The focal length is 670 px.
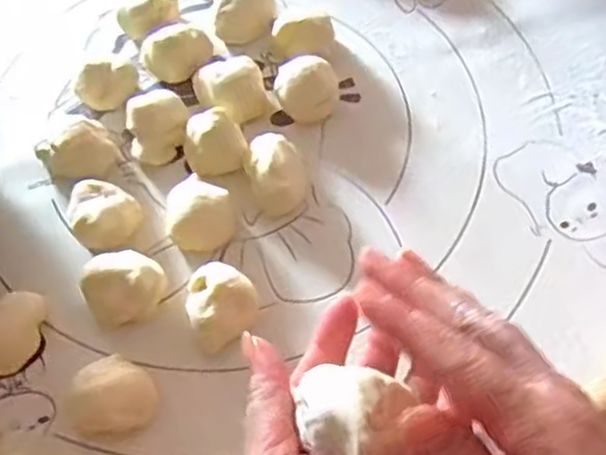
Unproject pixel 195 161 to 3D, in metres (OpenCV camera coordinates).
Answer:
(-0.069, -0.042, 0.438)

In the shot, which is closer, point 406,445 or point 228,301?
point 406,445

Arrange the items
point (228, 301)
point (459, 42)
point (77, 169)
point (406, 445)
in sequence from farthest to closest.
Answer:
point (459, 42)
point (77, 169)
point (228, 301)
point (406, 445)

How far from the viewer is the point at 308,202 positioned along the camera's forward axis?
43.0 cm

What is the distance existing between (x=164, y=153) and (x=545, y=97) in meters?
0.26

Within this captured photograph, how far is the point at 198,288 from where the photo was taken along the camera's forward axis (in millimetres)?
379

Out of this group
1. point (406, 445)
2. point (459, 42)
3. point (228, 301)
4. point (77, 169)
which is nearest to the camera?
point (406, 445)

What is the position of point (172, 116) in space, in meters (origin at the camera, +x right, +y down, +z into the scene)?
(-0.087, -0.074, 0.451)

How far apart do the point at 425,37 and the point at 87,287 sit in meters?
0.30

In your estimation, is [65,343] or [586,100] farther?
[586,100]

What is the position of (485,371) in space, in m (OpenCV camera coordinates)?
(0.064, 0.050, 0.234)

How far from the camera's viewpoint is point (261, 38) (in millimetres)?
494

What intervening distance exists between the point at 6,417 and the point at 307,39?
0.31m

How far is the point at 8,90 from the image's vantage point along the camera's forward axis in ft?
1.61

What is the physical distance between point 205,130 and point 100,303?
12.6cm

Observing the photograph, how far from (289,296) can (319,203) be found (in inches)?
2.63

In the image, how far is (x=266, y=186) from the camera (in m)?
0.41

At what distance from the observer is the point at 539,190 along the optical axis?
1.412 feet

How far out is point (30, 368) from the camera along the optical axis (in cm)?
38.0

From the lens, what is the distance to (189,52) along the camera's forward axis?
469mm

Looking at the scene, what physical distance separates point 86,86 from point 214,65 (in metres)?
0.09

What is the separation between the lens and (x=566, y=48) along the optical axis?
0.49 m

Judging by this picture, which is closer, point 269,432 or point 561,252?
point 269,432
